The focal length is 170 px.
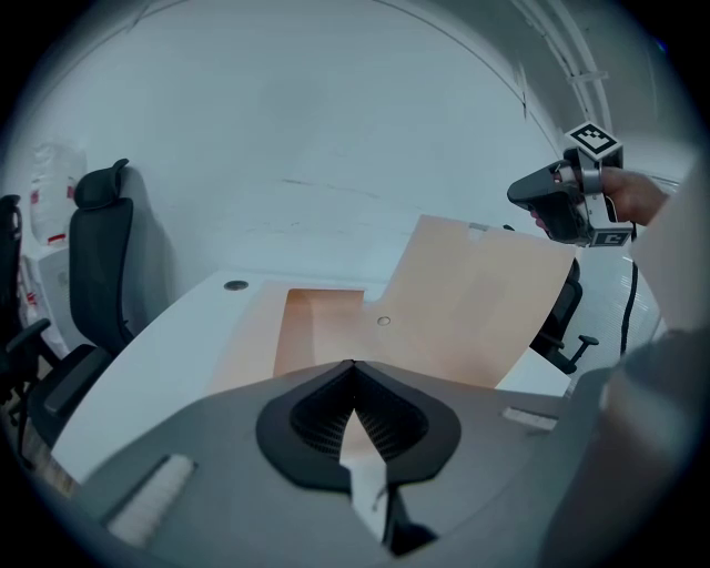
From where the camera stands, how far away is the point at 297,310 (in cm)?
36.0

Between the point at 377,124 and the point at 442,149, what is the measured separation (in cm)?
28.6

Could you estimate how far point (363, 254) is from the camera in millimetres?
614

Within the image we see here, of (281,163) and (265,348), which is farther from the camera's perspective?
(281,163)

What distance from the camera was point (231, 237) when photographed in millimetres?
475

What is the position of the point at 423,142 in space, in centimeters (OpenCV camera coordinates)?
(26.4, -52.6, 50.6)

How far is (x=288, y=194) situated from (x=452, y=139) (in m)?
0.700

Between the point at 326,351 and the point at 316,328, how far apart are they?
0.056 meters

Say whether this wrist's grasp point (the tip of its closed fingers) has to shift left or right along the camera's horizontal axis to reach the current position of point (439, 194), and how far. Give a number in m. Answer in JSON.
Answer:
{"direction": "right", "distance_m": 0.343}

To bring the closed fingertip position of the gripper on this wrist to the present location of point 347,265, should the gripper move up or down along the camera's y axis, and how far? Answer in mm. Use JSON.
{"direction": "up", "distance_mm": 106}

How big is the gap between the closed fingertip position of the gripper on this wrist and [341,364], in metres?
0.019

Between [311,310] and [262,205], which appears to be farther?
[262,205]

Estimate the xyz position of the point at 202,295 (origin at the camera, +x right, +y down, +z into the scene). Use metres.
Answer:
(-0.376, 0.039, 0.330)

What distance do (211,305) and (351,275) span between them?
454mm

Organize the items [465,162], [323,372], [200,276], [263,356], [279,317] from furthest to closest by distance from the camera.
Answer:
[465,162] → [200,276] → [279,317] → [263,356] → [323,372]

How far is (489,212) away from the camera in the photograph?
2.274 ft

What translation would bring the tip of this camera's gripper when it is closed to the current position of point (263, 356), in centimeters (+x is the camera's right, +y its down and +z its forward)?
(-11.6, 3.9, 6.6)

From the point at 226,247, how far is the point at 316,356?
48.7cm

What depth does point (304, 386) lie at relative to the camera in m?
0.072

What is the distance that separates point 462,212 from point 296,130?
733mm

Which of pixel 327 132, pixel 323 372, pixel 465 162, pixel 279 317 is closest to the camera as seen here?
pixel 323 372

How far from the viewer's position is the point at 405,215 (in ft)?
1.964

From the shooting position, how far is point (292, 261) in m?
0.557

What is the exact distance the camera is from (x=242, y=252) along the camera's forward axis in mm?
501

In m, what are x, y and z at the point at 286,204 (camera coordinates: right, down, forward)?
(-0.216, -0.241, 0.489)

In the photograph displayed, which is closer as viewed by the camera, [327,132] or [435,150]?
[327,132]

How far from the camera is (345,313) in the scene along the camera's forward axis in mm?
395
